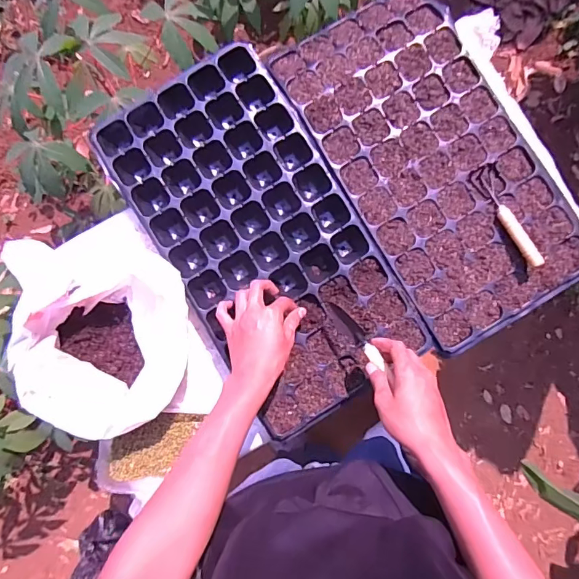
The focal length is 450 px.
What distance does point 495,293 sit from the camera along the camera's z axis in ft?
2.16

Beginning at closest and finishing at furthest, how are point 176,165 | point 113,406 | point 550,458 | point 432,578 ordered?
point 432,578, point 113,406, point 176,165, point 550,458

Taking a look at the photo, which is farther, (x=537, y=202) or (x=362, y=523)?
(x=537, y=202)

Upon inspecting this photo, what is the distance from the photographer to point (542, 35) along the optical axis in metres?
1.47

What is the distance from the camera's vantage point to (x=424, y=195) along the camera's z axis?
662mm

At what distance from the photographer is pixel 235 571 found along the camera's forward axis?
0.32 m

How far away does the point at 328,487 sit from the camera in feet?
1.58

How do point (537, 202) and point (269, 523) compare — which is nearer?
point (269, 523)

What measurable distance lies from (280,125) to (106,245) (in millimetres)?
327

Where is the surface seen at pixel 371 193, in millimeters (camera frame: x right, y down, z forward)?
(119, -141, 659)

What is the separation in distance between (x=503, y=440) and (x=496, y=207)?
108.4 centimetres

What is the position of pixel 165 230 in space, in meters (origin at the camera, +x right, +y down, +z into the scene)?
(-0.187, -0.090, 0.680)

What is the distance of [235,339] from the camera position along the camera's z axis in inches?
21.98

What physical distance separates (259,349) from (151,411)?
0.19m

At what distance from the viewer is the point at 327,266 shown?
0.68 metres

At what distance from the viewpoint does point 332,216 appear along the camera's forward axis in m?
0.69

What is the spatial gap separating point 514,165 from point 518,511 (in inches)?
51.04

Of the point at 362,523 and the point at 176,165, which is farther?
the point at 176,165

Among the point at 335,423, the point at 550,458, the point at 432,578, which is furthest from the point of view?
the point at 550,458

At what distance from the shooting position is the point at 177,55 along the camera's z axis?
0.91 m

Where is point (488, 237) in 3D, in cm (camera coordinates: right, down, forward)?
(28.9, -7.7, 65.9)

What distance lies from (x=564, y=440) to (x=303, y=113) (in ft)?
4.68

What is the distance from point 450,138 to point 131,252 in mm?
503
